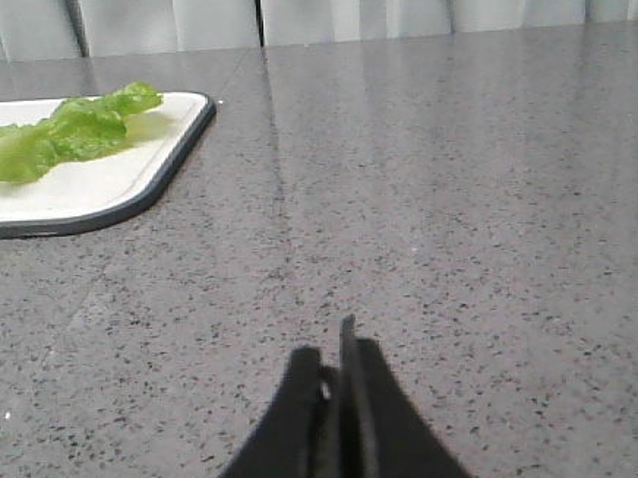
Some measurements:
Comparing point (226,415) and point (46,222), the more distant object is point (46,222).
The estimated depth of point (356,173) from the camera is 0.428 m.
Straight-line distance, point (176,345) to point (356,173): 0.180 m.
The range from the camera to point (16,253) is 0.372 m.
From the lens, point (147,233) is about 0.379 m away.
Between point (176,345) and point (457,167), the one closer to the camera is point (176,345).
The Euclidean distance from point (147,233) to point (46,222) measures 0.054 m.
